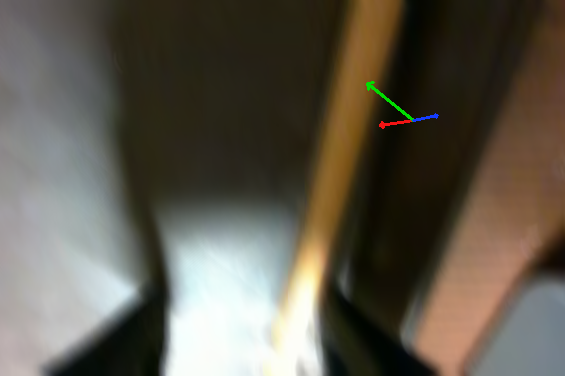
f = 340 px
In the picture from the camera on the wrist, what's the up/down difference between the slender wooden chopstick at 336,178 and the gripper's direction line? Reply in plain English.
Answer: Around 0.04 m up, I think.
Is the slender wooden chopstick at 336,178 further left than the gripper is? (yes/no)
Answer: No.
